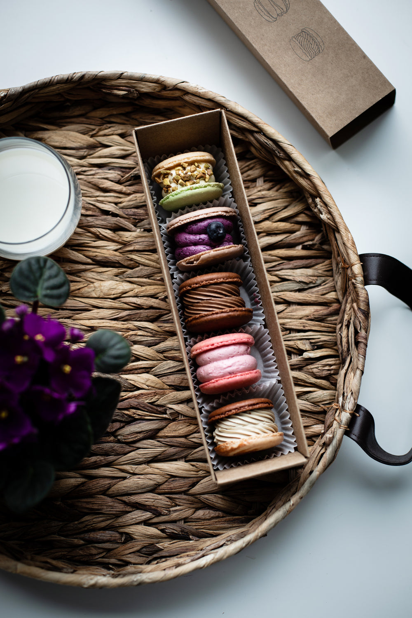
- the pink macaron at (225, 363) measured width: 0.038 m
- depth to the kraft paper macaron box at (216, 273): 0.378 m
- the kraft paper macaron box at (216, 273) length estimate: 0.255 m
- the macaron shell at (199, 217) longest dimension: 0.048 m
- the white pleated paper liner at (279, 420) ↔ the kraft paper macaron box at (216, 273) distance: 0.111 m
- estimated width of the purple blueberry macaron at (204, 238): 0.043 m
